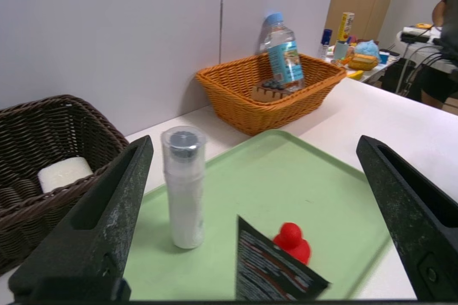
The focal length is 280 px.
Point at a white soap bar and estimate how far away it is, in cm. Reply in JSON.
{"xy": [59, 174], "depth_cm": 35.8}
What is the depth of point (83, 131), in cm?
39.2
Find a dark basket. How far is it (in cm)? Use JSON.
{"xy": [18, 138], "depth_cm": 37.0}
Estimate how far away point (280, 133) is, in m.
0.51
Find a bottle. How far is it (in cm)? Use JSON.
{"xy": [280, 43], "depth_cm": 55.6}
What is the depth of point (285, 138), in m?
0.51
